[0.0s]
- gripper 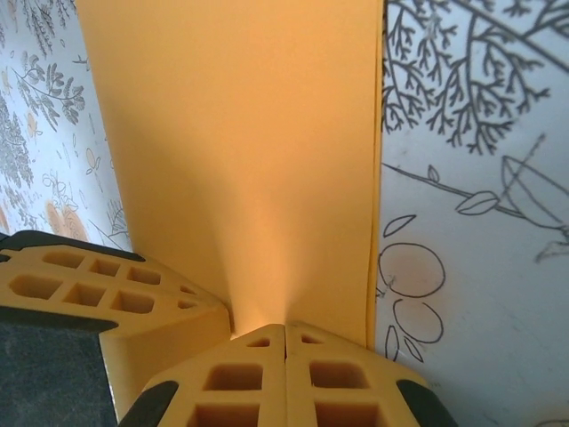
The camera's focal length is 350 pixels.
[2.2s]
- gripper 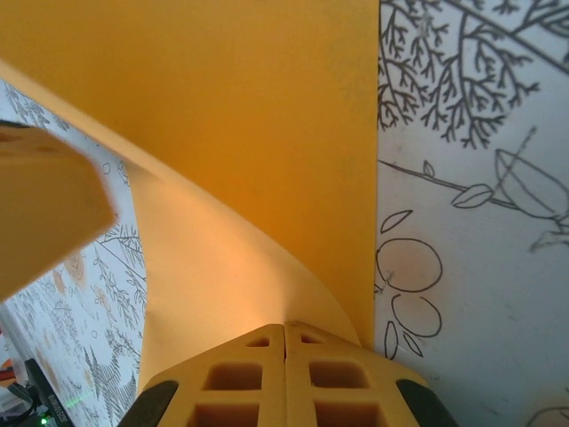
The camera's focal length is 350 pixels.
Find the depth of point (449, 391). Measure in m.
around 0.067 meters
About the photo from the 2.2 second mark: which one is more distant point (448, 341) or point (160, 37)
point (160, 37)
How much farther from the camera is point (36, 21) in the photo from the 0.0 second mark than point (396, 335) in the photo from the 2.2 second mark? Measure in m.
0.091 meters
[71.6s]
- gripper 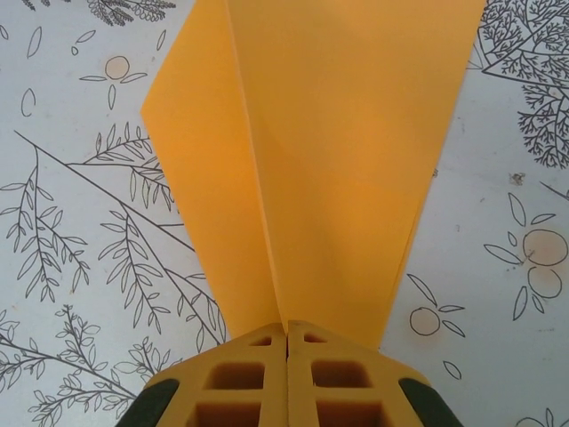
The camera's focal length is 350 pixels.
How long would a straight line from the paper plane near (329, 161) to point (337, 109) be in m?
around 0.018 meters
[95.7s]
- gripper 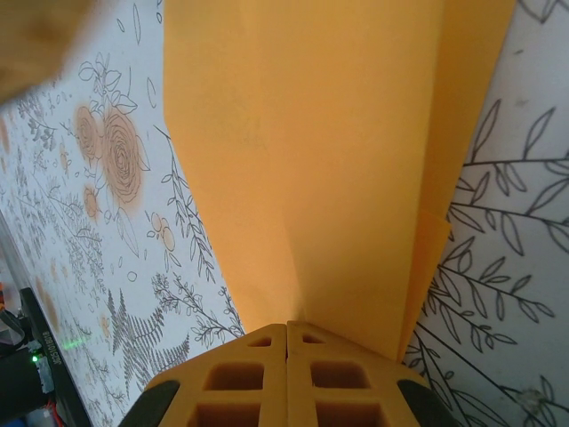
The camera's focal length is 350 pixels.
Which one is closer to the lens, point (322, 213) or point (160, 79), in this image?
point (322, 213)
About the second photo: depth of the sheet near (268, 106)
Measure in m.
around 0.073 meters
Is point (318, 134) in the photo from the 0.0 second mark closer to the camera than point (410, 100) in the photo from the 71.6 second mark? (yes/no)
yes
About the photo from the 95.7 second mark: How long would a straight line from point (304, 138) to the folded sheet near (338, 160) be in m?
around 0.010 meters
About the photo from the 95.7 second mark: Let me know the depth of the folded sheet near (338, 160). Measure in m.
around 0.073 meters
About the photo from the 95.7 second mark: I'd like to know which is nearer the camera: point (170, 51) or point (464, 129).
point (464, 129)
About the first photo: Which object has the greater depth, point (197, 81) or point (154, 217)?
point (154, 217)
